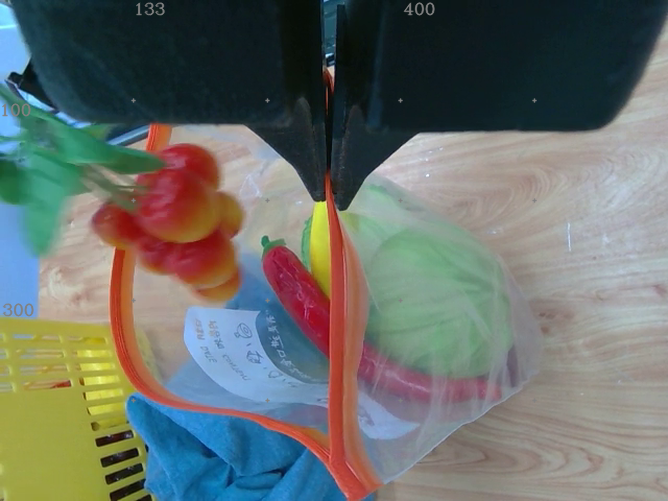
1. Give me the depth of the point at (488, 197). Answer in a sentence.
I'd estimate 34 centimetres.
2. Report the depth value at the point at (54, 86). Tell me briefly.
Estimated at 3 centimetres.
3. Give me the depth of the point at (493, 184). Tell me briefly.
Roughly 34 centimetres.
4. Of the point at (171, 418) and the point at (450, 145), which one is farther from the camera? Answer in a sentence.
The point at (450, 145) is more distant.
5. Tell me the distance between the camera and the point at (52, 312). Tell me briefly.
Depth: 61 centimetres.
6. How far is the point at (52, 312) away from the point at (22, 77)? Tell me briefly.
roughly 35 centimetres
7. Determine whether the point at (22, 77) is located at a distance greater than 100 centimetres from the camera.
No.
